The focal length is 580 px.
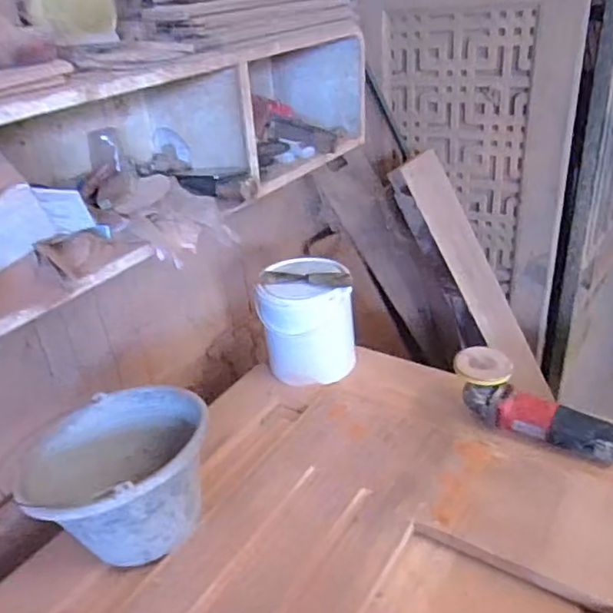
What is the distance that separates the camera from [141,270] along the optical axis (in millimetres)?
1157

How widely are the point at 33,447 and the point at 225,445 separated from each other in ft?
0.98

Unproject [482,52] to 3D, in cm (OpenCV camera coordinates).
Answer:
(39.5, -56.9, 129.4)

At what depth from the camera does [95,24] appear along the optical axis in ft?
2.56

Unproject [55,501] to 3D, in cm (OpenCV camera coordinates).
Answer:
(-37.2, 29.0, 85.6)

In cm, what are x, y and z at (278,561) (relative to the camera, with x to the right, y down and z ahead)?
(-3.7, 34.1, 77.0)

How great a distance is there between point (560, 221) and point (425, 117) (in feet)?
1.36

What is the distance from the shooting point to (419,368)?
118.5cm

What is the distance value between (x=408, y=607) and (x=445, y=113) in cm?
110.1

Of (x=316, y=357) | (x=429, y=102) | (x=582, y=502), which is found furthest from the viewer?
(x=429, y=102)

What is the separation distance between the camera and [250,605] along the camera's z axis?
0.72 metres

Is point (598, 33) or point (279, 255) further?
point (279, 255)

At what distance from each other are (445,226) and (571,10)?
19.17 inches

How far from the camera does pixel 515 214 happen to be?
4.635 feet

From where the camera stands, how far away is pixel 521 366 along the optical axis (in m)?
1.34

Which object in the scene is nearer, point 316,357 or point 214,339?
point 316,357

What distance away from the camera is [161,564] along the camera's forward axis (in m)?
0.79

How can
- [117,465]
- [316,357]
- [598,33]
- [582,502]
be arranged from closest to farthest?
1. [582,502]
2. [117,465]
3. [316,357]
4. [598,33]

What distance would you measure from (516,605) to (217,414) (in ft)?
1.90

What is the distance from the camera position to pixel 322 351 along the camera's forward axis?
110.0 cm

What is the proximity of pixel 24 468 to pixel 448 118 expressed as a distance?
1.17 metres

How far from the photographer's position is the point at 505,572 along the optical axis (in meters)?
0.74

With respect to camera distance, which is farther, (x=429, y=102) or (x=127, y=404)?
(x=429, y=102)
